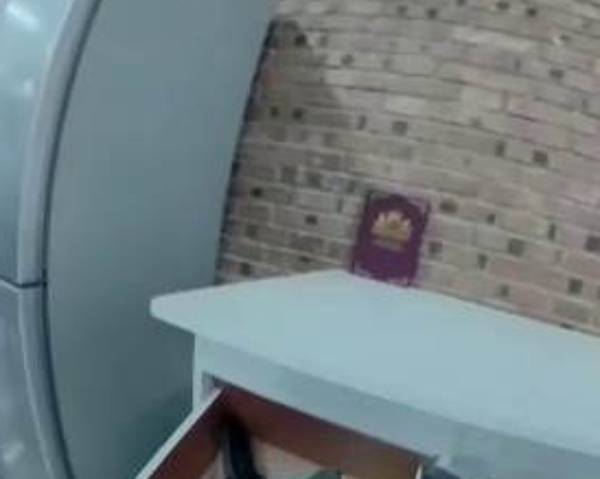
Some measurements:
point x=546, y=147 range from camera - 680mm.
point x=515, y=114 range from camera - 717mm.
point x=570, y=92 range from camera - 654mm.
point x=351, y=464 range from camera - 371mm.
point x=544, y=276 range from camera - 670mm.
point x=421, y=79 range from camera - 827mm.
